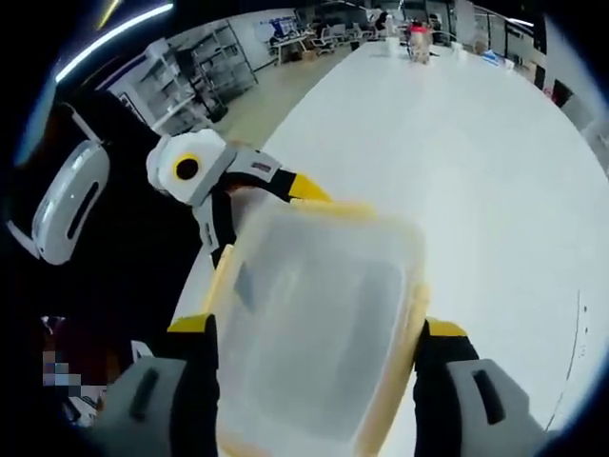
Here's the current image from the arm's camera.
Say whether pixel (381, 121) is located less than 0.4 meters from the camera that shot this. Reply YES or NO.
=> YES
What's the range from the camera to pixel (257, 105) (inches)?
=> The distance between the lens and pixel (257, 105) is 103.3 inches.
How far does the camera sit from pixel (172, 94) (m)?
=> From the lens, pixel (172, 94) is about 2.120 meters away.
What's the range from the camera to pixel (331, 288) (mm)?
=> From the viewpoint of this photo, pixel (331, 288) is 189 millimeters away.
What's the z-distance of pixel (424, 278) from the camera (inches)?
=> Pixel (424, 278) is at a depth of 6.6 inches.
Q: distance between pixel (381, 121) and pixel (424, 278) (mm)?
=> As the crow flies, pixel (381, 121) to pixel (424, 278) is 282 millimeters.
